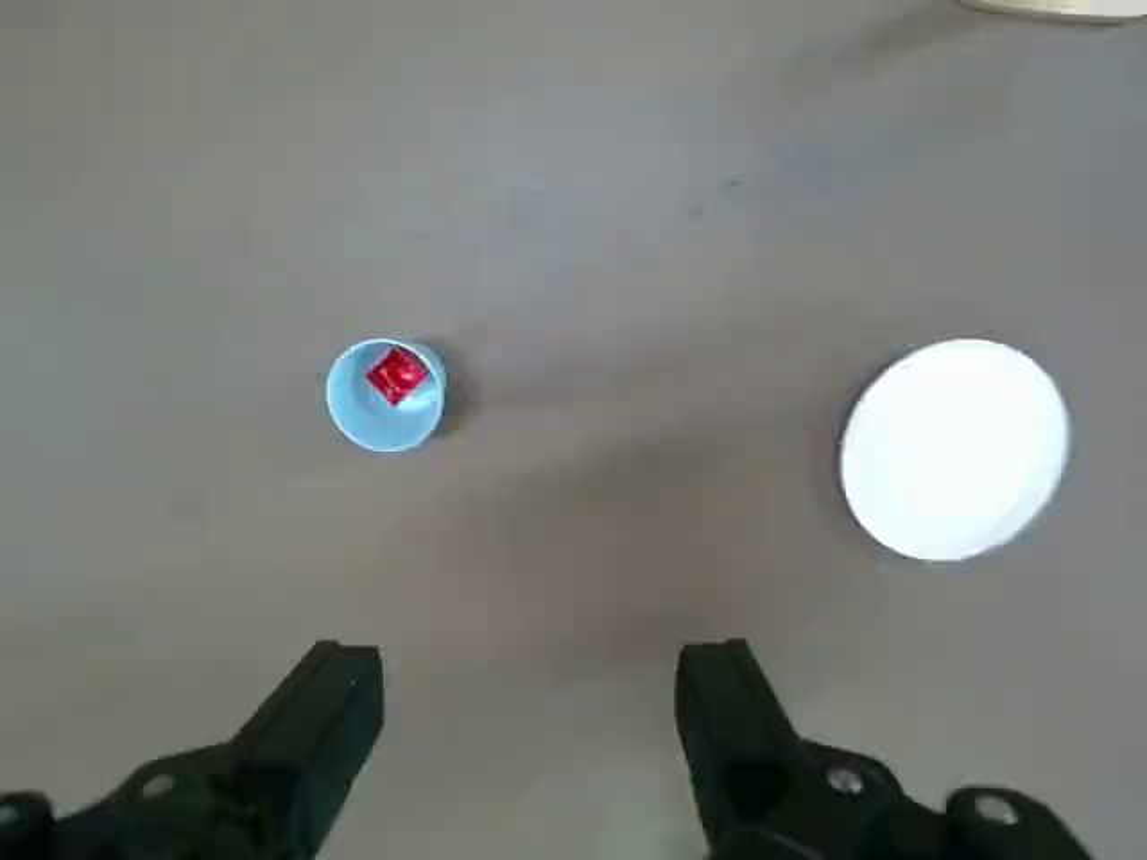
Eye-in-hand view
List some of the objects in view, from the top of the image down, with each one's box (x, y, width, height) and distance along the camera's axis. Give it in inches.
1. light blue cup: [326, 339, 122, 114]; 18.9 in
2. white object: [841, 339, 229, 222]; 22.1 in
3. red cube: [366, 348, 64, 59]; 19.2 in

